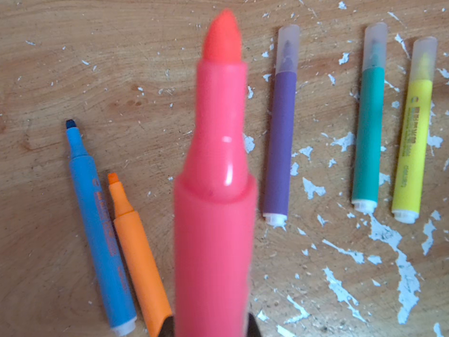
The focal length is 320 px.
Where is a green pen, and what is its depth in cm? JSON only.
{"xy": [364, 199], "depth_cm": 20.9}
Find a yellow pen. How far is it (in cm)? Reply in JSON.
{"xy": [415, 129], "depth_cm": 22.4}
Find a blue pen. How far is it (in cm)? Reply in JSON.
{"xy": [97, 221], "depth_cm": 18.8}
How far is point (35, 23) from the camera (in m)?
0.23
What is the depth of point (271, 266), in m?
0.20
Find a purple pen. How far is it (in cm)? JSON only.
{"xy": [275, 206], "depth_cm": 20.2}
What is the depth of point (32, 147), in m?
0.21
